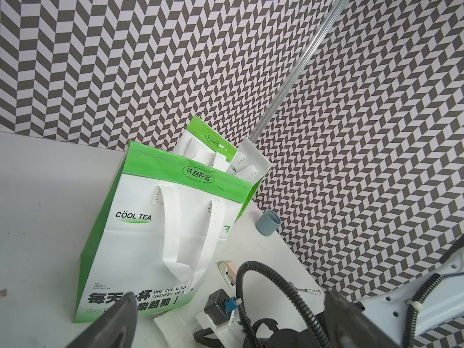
The gripper must shift which way to line up with the white non-woven strap handle at column 188, row 276, left or right? Use a full sentence.
To grasp the white non-woven strap handle at column 188, row 276, the jaws have to slide left.
Exercise: find the lateral displacement from the fingertips to the green-and-white bag at column 168, row 214. Report lengths in cm. Use a full sentence.
The lateral shift required before the jaws line up with the green-and-white bag at column 168, row 214 is 6.8 cm to the left.
